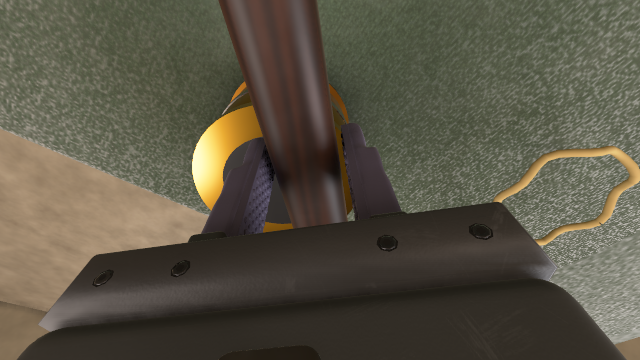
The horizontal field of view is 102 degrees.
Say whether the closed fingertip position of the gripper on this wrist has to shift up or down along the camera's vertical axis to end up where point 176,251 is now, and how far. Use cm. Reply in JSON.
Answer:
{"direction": "down", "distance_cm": 3.9}

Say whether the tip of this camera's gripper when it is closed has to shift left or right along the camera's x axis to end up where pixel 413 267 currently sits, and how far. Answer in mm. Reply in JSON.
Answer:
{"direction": "right", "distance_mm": 27}

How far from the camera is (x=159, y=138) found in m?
0.302

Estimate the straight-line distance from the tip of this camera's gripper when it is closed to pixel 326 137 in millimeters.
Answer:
39

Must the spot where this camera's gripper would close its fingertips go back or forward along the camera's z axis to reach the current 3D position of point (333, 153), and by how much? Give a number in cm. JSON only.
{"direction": "back", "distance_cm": 3.0}

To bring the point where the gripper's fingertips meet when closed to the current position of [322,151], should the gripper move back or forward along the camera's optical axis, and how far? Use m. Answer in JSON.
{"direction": "back", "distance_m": 0.035}

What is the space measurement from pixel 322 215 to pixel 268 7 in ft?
0.309

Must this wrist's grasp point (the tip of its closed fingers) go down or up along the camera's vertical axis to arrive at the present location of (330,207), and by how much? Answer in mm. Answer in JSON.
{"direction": "down", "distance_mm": 34}

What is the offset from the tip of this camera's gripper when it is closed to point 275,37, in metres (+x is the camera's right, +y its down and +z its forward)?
(-0.008, -0.028, -0.064)

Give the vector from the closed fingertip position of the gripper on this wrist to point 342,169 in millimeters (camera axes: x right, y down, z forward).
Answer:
(25, 12, 53)

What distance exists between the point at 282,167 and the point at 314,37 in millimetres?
55

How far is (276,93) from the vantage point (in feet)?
0.324

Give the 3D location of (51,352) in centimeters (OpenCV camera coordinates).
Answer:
(-5.3, 3.4, 5.1)

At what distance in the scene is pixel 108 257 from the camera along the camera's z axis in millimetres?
71

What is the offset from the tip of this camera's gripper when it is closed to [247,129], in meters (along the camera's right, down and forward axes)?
(-0.044, -0.016, 0.031)

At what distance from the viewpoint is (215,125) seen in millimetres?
180

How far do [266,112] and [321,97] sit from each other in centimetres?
2.3

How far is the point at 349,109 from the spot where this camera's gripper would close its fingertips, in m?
0.151

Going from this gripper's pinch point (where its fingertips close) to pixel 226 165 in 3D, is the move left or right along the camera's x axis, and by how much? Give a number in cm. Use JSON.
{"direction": "left", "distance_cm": 6.5}

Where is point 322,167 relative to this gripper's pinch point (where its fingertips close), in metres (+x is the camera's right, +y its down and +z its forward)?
(0.009, 0.014, -0.030)
